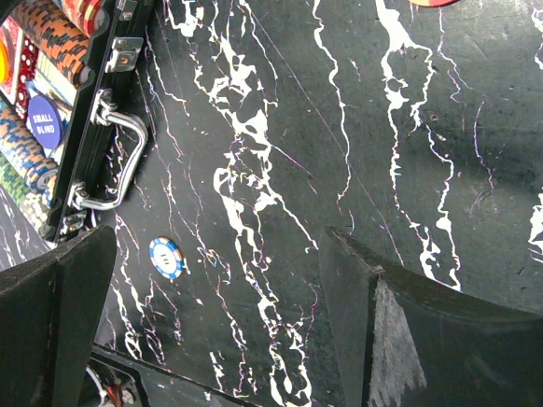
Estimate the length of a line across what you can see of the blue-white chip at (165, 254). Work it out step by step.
Actual size ≈ 4.1 cm
Endpoints: (156, 237), (177, 278)
Apparent size = √((177 − 156)² + (278 − 237)²) = 46 px
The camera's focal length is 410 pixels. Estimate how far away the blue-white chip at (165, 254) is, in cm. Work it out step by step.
Distance from the camera = focal length × actual size ÷ apparent size = 410 × 4.1 ÷ 46 = 36.5 cm
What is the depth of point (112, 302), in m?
0.456
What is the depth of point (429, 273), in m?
0.221
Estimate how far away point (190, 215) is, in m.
0.328
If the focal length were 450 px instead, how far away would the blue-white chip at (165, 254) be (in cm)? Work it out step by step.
Distance from the camera = focal length × actual size ÷ apparent size = 450 × 4.1 ÷ 46 = 40.1 cm
